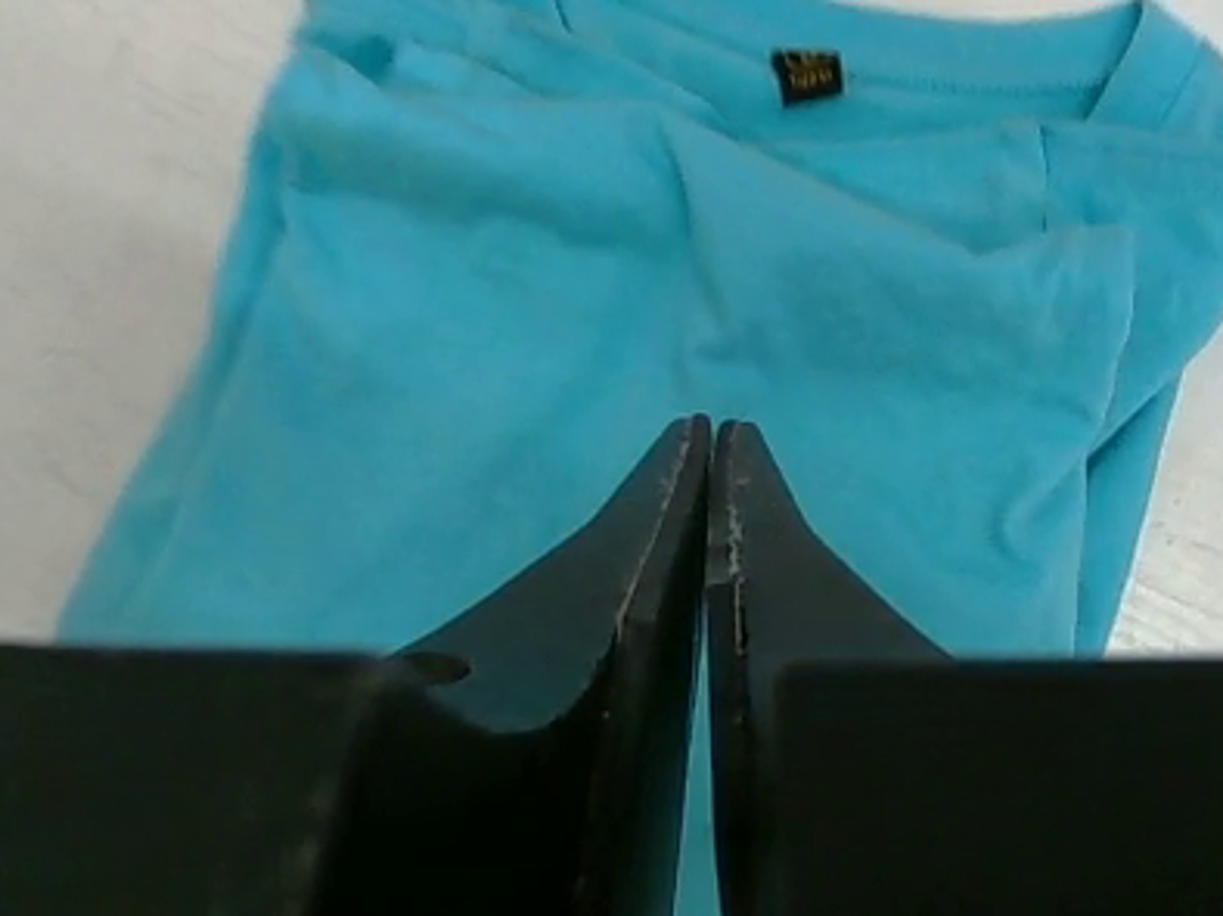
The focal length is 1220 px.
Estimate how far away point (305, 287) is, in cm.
28.2
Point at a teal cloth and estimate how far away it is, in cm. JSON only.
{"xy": [544, 222], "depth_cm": 28.0}
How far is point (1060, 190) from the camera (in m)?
0.298
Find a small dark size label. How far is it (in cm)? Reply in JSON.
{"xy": [811, 72], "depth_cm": 30.5}
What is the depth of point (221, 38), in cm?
32.0
